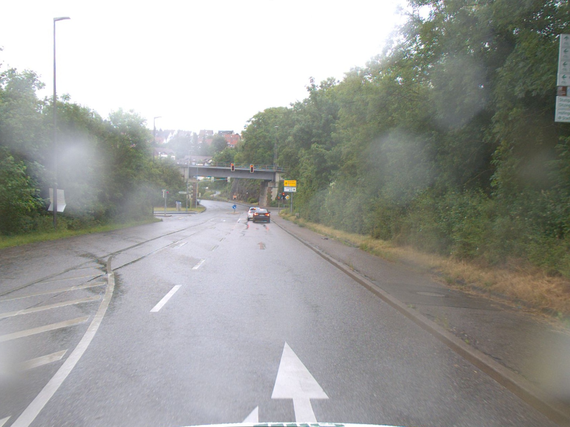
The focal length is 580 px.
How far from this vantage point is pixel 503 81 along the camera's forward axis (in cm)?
1282

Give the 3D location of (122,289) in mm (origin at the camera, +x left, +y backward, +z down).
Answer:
(2979, -10445, 1319)

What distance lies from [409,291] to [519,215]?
3617mm

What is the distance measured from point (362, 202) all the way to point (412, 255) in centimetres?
1217

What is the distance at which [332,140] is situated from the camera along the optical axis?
46543 millimetres

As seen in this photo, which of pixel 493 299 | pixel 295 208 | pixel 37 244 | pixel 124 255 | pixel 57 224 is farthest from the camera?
pixel 295 208

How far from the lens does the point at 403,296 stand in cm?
962

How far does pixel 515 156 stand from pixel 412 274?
347 cm

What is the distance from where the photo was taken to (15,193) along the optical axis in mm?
21316

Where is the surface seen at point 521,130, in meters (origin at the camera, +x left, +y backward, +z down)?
(-5.32, -13.09, -1.78)

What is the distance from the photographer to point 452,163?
1765cm

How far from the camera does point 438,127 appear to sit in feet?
64.5

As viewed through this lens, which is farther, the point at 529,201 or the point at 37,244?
the point at 37,244

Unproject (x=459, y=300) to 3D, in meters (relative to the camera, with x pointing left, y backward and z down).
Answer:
(-2.90, -9.64, 1.38)

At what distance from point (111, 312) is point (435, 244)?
11.7 meters

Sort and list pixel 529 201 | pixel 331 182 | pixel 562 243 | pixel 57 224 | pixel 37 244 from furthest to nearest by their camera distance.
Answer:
1. pixel 331 182
2. pixel 57 224
3. pixel 37 244
4. pixel 529 201
5. pixel 562 243

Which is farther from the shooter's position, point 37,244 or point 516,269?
point 37,244

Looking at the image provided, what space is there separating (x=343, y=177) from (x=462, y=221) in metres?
20.6

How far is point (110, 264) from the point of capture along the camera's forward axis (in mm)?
14423

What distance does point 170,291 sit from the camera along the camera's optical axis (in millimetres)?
10111

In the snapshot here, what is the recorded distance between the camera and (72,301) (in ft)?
29.8

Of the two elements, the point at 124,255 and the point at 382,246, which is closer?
the point at 124,255

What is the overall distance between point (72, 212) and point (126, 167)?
11.9 metres
